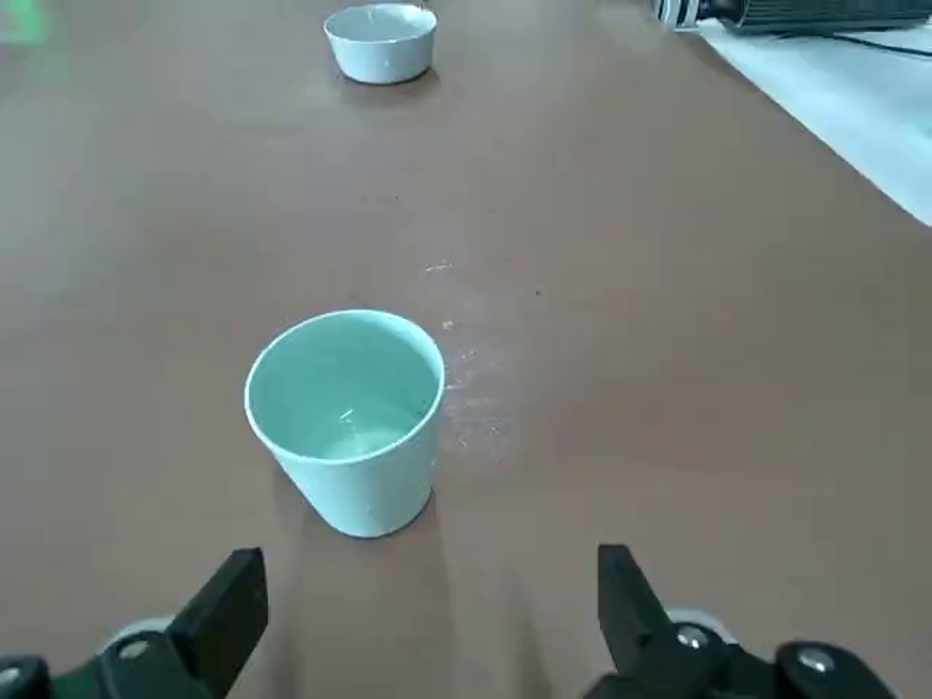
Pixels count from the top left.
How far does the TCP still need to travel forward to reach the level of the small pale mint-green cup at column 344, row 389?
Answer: ~119 mm
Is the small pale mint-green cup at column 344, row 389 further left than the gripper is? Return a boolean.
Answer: true
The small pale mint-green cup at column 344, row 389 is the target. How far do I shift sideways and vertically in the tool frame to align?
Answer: left by 51 mm, up by 23 mm
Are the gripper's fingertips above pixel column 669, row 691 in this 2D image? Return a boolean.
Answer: true
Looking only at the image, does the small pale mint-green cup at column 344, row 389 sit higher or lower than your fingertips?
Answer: higher
